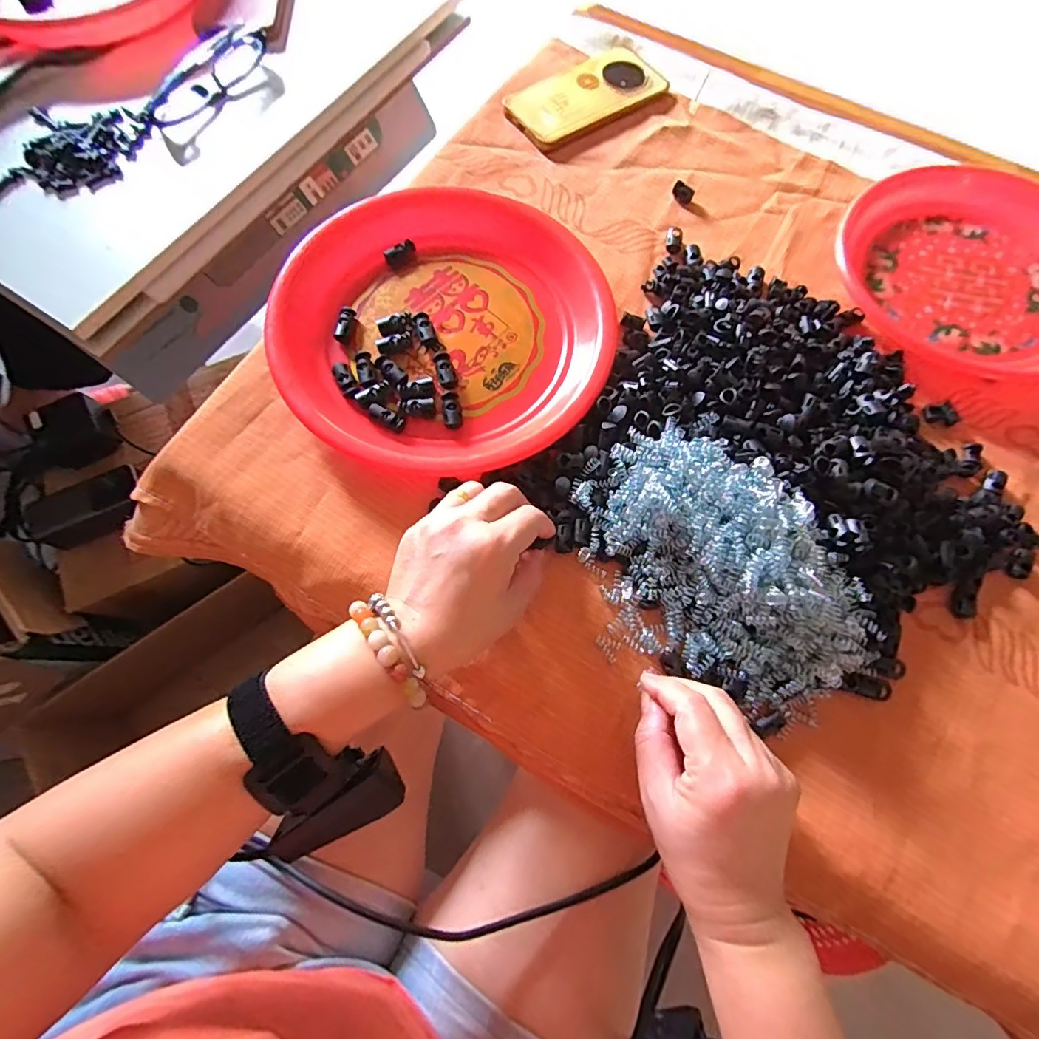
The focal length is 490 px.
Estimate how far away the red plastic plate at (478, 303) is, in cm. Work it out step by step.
Edges: (264, 334), (619, 334)
True span across the view ≈ 27.8 cm
Span in the image = 619 − 264 = 355 px
Distance from the camera = focal length × true span ÷ span in the image = 490 × 27.8 ÷ 355 = 38.4 cm
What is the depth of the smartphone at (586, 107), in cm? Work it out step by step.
Edges: (519, 129), (649, 66)
True span across the view ≈ 14.4 cm
Span in the image = √((649 − 519)² + (129 − 66)²) = 144 px
Distance from the camera = focal length × true span ÷ span in the image = 490 × 14.4 ÷ 144 = 49.0 cm
